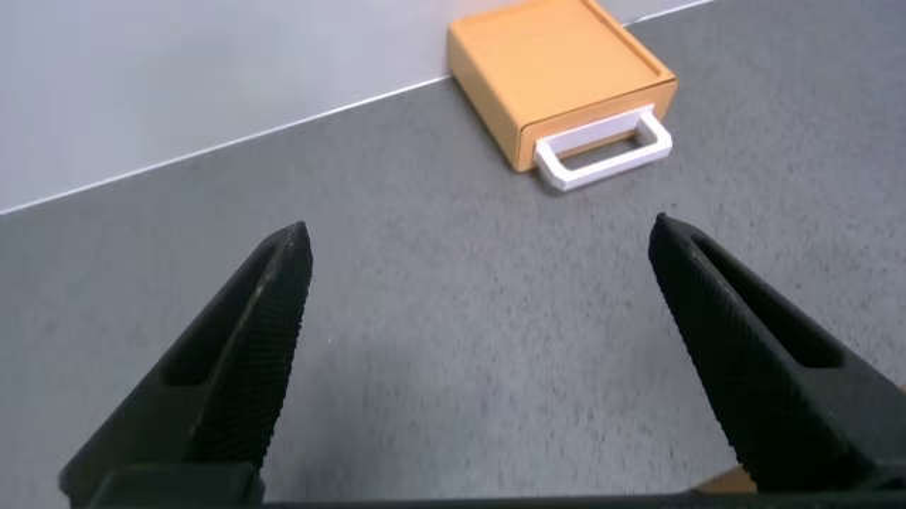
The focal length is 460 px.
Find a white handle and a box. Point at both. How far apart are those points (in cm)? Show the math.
White handle: at (633, 120), depth ≈ 52.6 cm
Box: at (555, 71), depth ≈ 53.1 cm
Offset in the image plane ≈ 10.7 cm
Depth offset = 53.1 − 52.6 = 0.5 cm
Total distance = √(offset in the image plane² + depth offset²) = √(10.7² + 0.5²) = 10.7 cm
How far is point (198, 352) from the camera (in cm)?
7.8
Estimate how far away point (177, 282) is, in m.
0.493
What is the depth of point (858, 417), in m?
0.064
